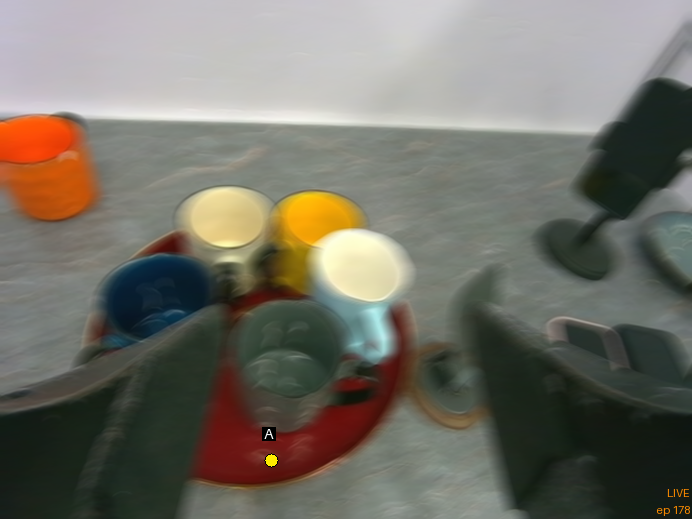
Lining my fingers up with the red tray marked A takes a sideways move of 7 cm to the left.
